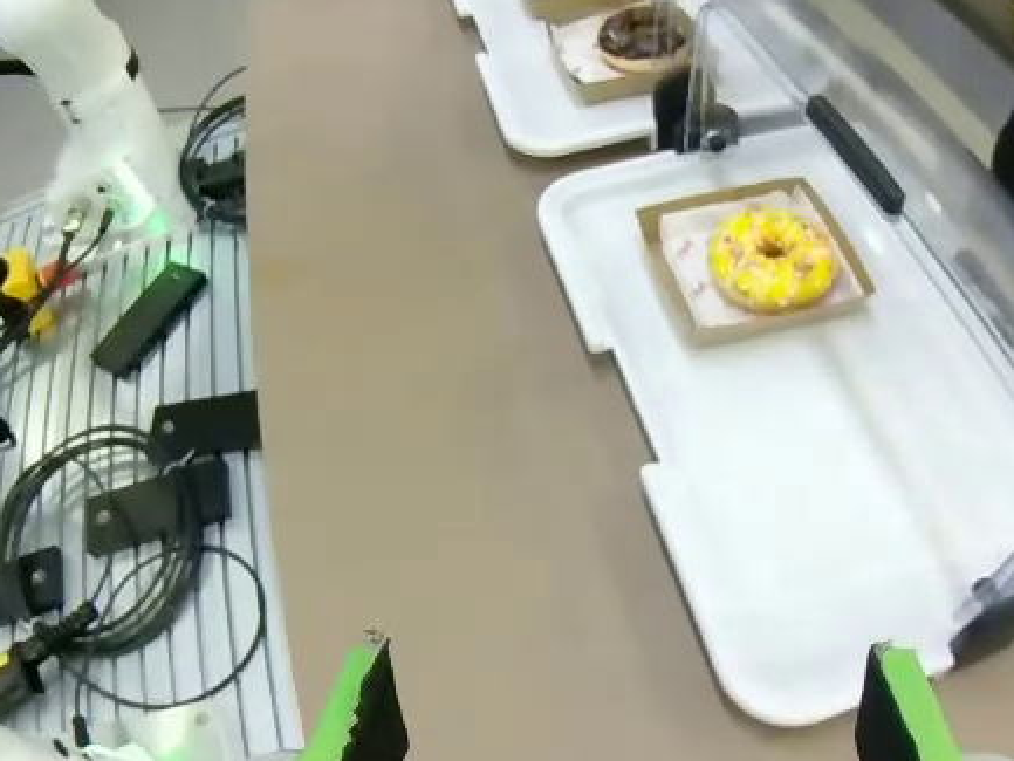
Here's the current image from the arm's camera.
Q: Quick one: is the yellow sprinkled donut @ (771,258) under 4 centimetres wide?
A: nope
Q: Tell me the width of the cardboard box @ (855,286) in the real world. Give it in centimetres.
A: 14.9
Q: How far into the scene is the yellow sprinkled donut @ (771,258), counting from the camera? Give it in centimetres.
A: 61.9
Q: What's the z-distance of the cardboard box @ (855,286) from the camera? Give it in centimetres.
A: 60.1
